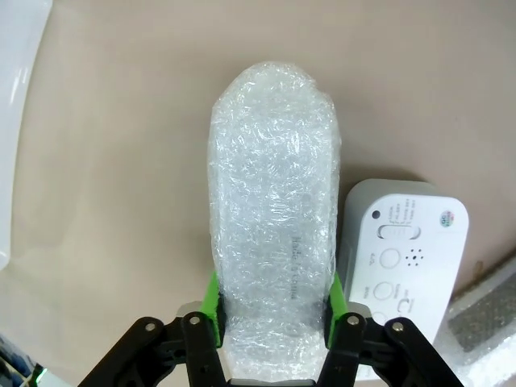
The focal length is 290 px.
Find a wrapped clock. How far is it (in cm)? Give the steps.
Location: (274, 185)
Endpoints: (210, 219), (336, 224)
Size in pixels = sqrt((336 - 210)^2 + (224 - 219)^2) = 126 px
Physical size ≈ 5.3 cm
Depth = focal length * physical size / size in pixels = 290 * 5.3 / 126 = 12.2 cm
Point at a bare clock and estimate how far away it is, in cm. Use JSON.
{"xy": [403, 250], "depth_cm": 14.6}
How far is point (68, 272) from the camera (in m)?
0.232
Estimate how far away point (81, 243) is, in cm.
22.2
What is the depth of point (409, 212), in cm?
14.0
